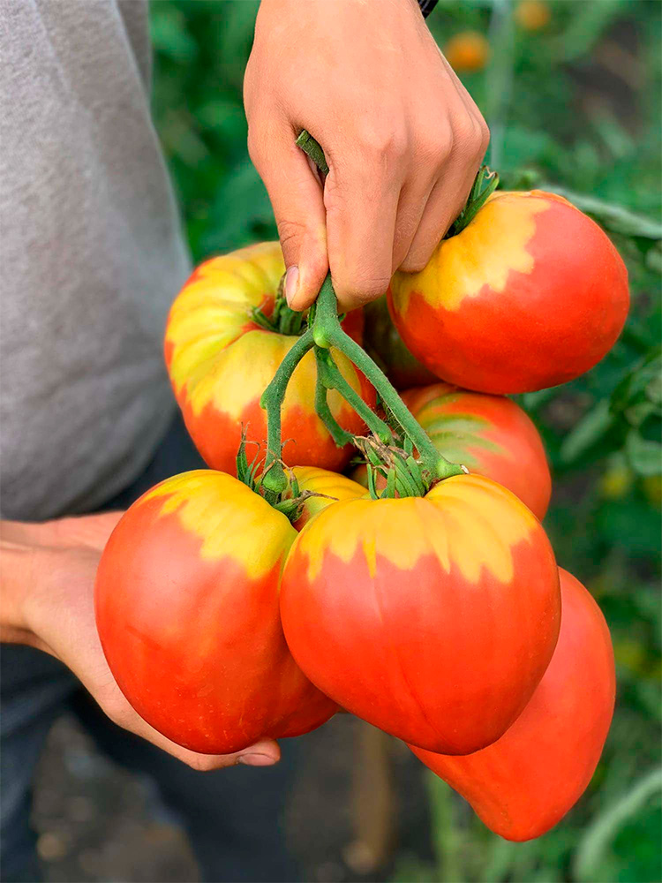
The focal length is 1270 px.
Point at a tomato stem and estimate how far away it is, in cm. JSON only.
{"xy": [378, 381], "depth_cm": 47.1}
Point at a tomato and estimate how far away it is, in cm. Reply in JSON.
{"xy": [426, 610], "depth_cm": 44.1}
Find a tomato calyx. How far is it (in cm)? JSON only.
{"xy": [261, 488], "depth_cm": 48.6}
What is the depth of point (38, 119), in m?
0.616
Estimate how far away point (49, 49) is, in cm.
60.8
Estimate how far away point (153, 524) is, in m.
0.472
